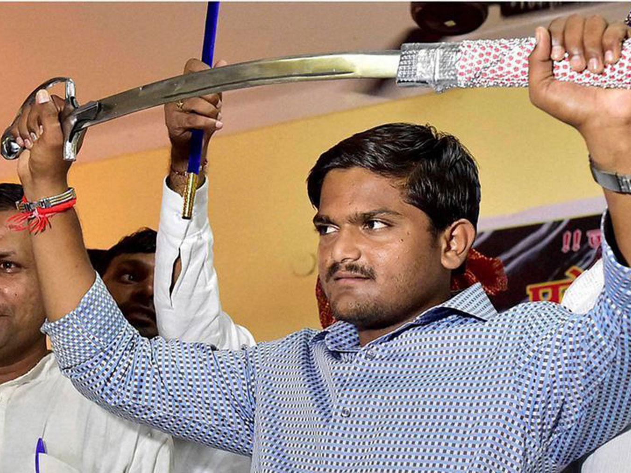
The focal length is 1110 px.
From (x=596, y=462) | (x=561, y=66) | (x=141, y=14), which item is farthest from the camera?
(x=141, y=14)

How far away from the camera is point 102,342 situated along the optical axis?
147 cm

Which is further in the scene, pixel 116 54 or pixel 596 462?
pixel 116 54

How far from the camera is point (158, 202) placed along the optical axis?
12.7 feet

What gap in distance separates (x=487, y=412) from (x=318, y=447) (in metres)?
0.22

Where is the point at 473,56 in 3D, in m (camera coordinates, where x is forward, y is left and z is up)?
(1.10, -0.16, 0.18)

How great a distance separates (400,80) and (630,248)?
0.28 metres

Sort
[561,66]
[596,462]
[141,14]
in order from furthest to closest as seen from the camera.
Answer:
[141,14] → [596,462] → [561,66]

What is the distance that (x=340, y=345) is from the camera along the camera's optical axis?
1.45 metres

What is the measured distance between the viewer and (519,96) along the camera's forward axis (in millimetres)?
3245

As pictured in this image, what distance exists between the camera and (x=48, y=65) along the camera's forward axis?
360 cm

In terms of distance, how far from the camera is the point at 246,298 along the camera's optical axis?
3569 millimetres

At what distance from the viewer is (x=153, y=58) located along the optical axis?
353 cm

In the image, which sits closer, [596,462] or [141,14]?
[596,462]

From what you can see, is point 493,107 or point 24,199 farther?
point 493,107

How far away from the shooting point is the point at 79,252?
4.92 feet

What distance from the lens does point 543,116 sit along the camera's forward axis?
126 inches

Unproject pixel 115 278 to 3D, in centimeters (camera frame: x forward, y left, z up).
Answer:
(241, 43, -9)

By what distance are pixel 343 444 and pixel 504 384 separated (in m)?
0.21

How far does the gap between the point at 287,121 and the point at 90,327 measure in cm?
229

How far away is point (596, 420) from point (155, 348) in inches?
23.9

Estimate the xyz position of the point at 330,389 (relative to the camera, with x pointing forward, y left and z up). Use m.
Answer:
(1.39, -0.02, -0.19)

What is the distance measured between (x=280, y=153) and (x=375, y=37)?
540mm
